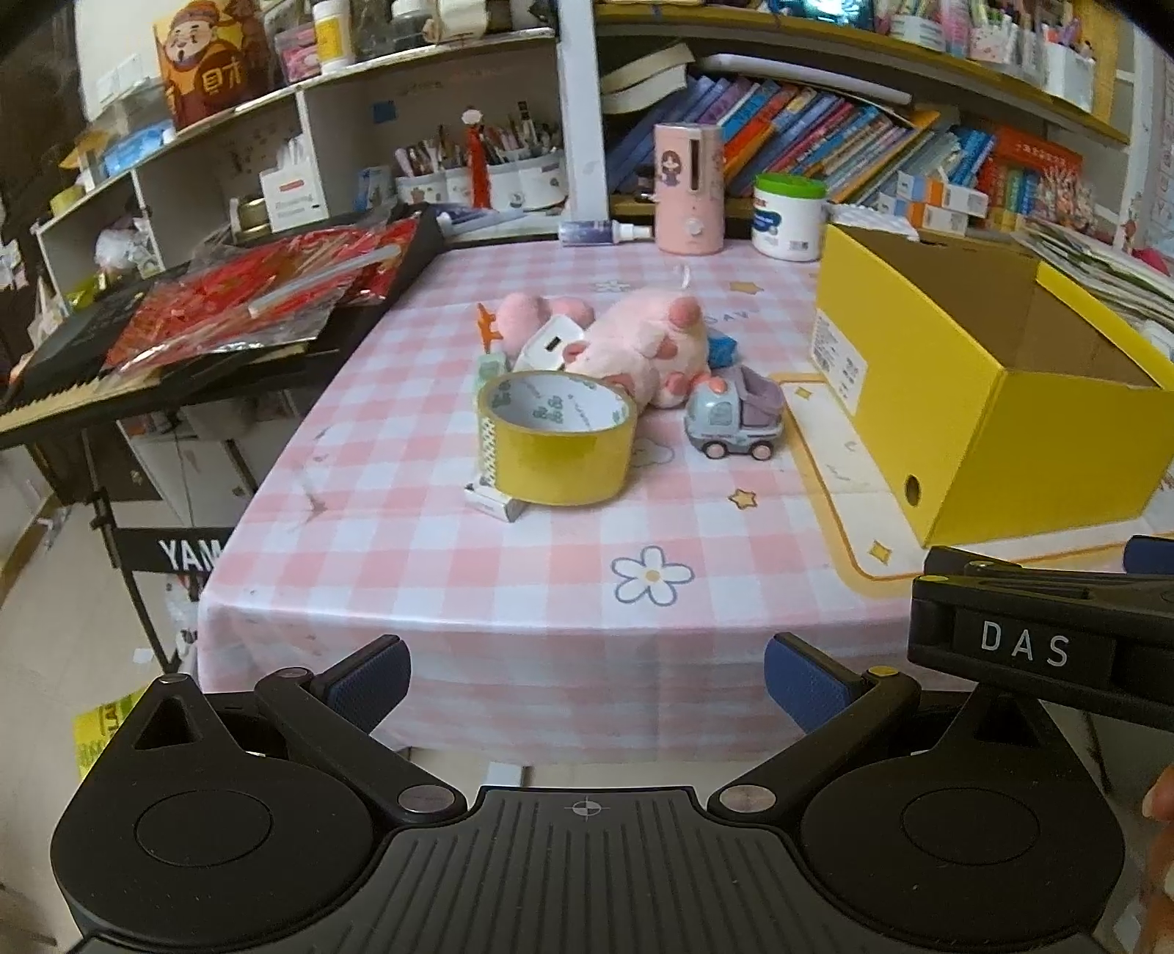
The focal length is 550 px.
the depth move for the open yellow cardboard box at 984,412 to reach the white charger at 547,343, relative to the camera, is farther
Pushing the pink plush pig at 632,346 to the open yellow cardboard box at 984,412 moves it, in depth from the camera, closer
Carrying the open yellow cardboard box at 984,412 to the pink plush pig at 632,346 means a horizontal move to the left in the frame.
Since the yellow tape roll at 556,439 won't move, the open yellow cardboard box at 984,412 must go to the left in the image to meet it.
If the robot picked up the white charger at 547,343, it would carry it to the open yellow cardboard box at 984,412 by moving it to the right in the frame.
